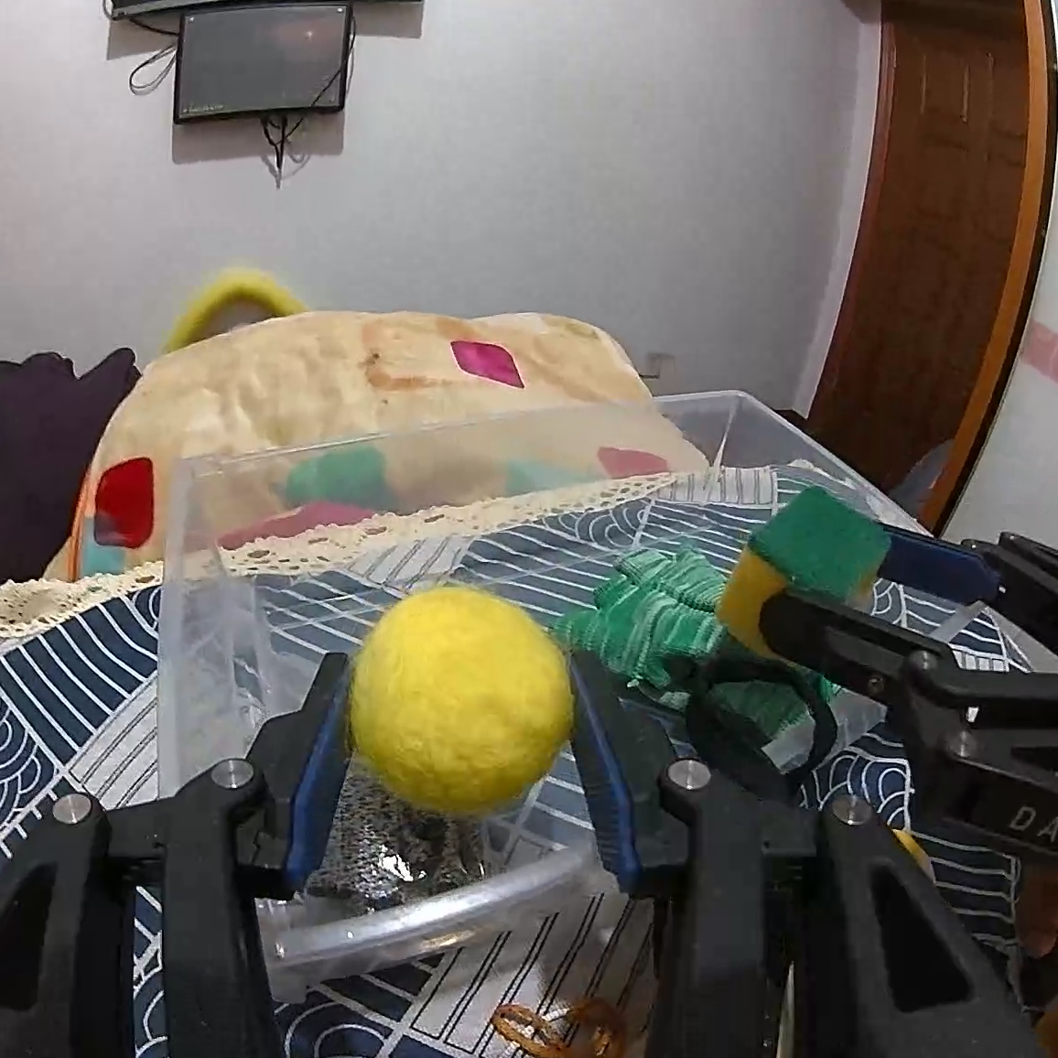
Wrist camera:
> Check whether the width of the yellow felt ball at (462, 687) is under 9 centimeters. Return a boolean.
True
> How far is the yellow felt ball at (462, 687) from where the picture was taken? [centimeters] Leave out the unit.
9.7
